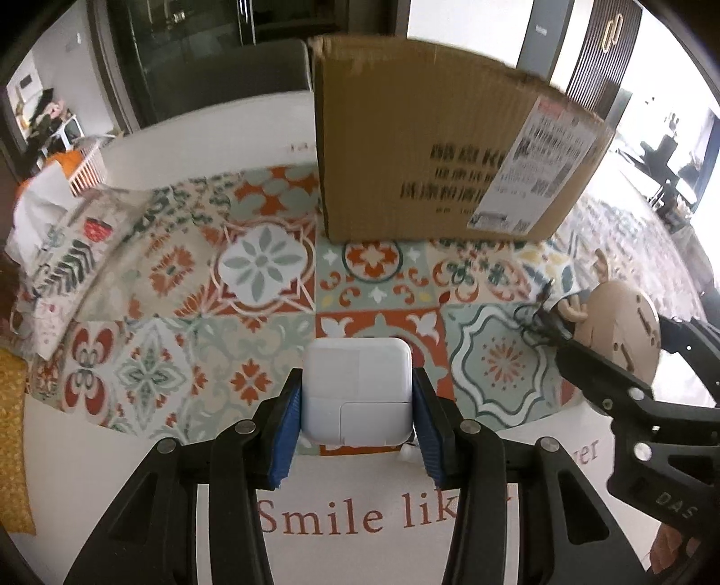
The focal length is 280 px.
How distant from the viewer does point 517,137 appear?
0.135 meters

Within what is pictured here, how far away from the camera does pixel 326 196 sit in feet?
0.590

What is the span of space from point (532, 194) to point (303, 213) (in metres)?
0.206

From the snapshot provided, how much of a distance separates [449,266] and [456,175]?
0.081 m

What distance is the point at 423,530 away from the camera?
132mm

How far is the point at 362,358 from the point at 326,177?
120 mm

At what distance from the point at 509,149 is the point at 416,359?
6.38 inches

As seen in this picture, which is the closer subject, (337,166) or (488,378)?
(337,166)

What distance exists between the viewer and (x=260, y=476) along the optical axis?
0.063 m

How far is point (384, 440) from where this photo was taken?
0.097 m

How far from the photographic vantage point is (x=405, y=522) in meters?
0.135

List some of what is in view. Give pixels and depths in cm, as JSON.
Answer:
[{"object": "patterned tile-print mat", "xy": [261, 266], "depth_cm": 21.9}, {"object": "white square plastic charger block", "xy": [358, 394], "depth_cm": 10.2}]

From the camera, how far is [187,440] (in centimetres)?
15.1

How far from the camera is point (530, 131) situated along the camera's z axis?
129 mm

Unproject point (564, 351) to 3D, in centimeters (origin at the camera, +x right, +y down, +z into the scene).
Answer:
(9.5, 2.1, 9.9)

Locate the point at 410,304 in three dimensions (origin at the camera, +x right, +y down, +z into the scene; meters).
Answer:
(0.041, -0.001, 0.207)

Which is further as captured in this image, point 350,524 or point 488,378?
point 488,378

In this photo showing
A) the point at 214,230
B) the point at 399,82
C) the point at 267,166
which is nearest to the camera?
the point at 399,82
